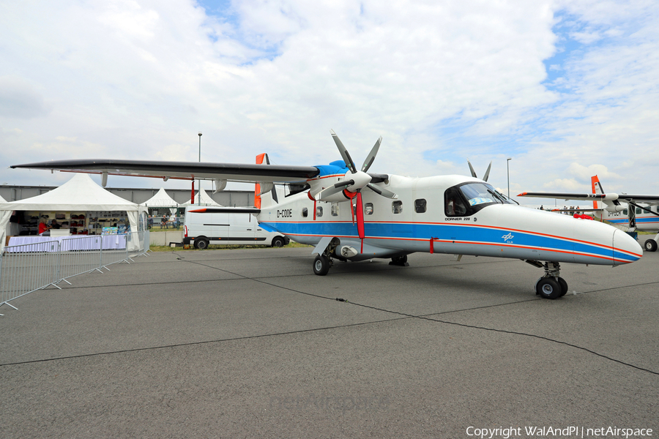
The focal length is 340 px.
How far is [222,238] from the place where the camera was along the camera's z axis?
2123cm

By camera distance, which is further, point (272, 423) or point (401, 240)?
point (401, 240)

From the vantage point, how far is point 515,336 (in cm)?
475

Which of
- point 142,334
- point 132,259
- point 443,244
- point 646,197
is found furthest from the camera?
point 646,197

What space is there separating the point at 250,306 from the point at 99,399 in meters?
3.61

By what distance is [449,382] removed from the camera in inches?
134

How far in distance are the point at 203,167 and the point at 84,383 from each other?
22.6 feet

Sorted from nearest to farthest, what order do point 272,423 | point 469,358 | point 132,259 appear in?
point 272,423 < point 469,358 < point 132,259

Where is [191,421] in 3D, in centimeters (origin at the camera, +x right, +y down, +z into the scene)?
(-111, 163, 273)

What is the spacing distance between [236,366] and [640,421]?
3678 mm

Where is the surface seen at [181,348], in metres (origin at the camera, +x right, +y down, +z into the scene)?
(-1.91, 1.67, 4.39)

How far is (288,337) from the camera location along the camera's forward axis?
4793 millimetres

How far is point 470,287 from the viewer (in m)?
8.54

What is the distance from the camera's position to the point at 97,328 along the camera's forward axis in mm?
5320

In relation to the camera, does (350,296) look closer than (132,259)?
Yes

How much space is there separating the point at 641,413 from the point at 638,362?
133 cm

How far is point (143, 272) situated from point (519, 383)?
1166 centimetres

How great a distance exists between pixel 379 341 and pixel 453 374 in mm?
1235

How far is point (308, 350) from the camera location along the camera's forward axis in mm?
4309

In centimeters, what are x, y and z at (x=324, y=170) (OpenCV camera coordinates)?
(-15, -157, 1080)

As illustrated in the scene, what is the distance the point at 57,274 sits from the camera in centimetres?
988

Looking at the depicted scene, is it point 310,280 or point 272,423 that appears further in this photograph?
point 310,280

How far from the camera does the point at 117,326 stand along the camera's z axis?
5395mm
